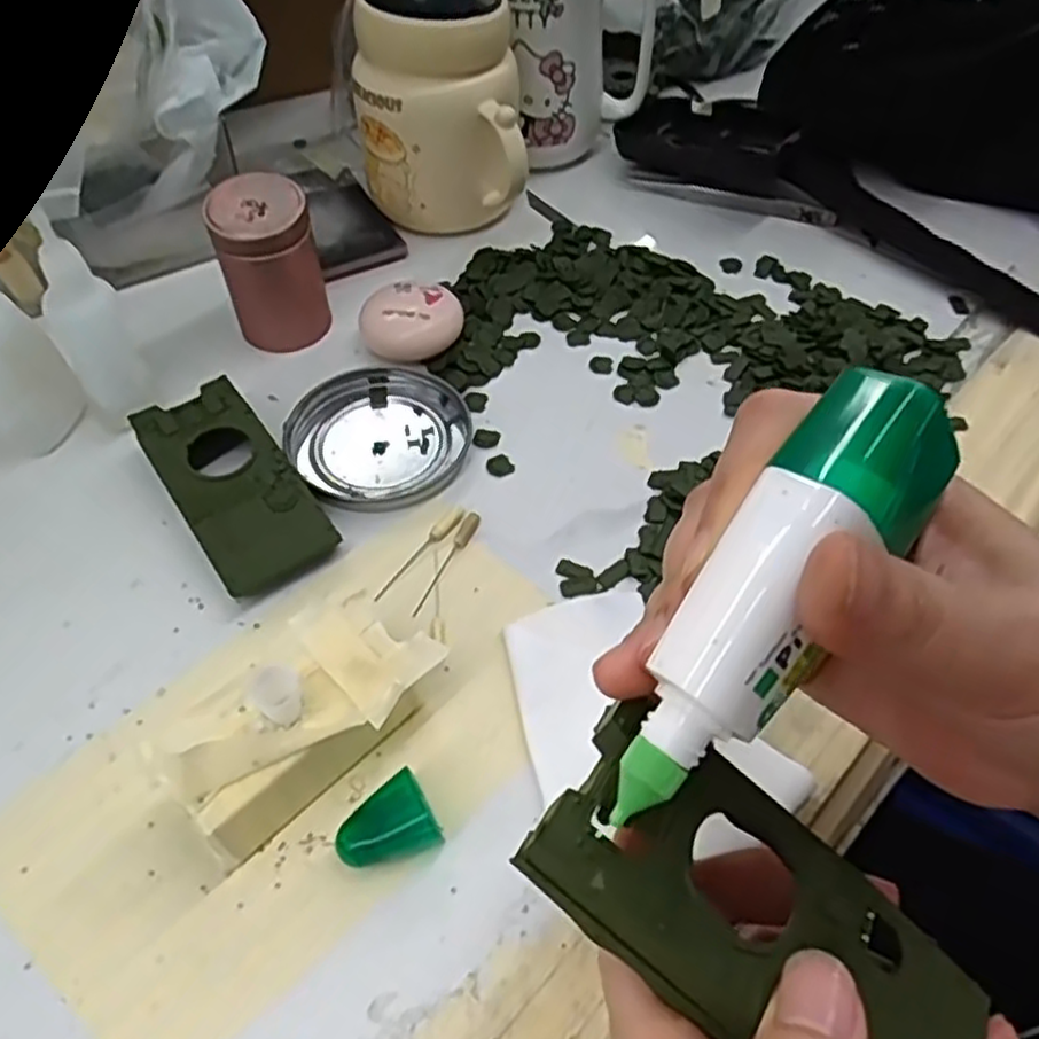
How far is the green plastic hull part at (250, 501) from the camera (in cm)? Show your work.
Edge pixels: (186, 402), (293, 578)
True size ~ 8.4 cm
Apparent size = sqrt((293 - 186)**2 + (578 - 402)**2) = 206 px
Focal length ~ 830 px
Depth = focal length * true size / apparent size = 830 * 8.4 / 206 = 33.8 cm
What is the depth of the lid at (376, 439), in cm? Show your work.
Edge pixels: (281, 436), (472, 436)
True size ~ 8.4 cm
Apparent size = 472 - 281 = 191 px
Depth = focal length * true size / apparent size = 830 * 8.4 / 191 = 36.5 cm
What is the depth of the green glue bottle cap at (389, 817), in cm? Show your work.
Edge pixels: (336, 850), (429, 804)
True size ~ 3.2 cm
Apparent size = sqrt((429 - 336)**2 + (850 - 804)**2) = 104 px
Depth = focal length * true size / apparent size = 830 * 3.2 / 104 = 25.5 cm
